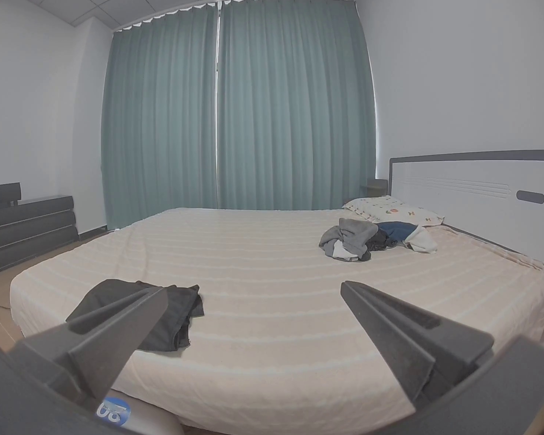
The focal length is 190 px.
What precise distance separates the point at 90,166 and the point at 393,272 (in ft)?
9.771

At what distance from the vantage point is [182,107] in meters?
1.727

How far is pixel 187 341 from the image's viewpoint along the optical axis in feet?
1.117

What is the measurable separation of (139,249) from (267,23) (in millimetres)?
2481

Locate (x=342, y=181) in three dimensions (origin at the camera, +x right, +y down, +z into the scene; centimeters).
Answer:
(74.5, -36.2, 194.4)

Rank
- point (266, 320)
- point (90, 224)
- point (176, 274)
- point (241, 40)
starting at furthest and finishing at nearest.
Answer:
point (90, 224) → point (241, 40) → point (176, 274) → point (266, 320)

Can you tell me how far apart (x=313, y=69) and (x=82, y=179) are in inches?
116.31

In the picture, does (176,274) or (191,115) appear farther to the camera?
(191,115)

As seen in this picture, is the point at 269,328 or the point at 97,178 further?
the point at 97,178

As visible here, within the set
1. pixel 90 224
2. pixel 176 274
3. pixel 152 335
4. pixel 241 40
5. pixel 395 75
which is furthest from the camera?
pixel 90 224

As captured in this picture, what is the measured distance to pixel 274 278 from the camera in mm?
614

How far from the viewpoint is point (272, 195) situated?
1957mm

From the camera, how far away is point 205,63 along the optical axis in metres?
1.595

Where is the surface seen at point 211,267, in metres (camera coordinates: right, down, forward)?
(-0.213, 0.184, 0.661)

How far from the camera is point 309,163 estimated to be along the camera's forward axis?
6.157 ft

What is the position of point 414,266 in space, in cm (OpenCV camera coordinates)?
(53.5, 19.4, 63.4)

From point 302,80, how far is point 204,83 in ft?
3.453

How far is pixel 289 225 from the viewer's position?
121.8 cm

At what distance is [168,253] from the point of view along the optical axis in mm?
739

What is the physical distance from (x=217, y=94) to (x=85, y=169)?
1.859 metres

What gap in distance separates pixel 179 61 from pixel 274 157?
1.604m

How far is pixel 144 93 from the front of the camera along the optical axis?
5.469 feet

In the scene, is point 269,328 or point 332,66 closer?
point 269,328
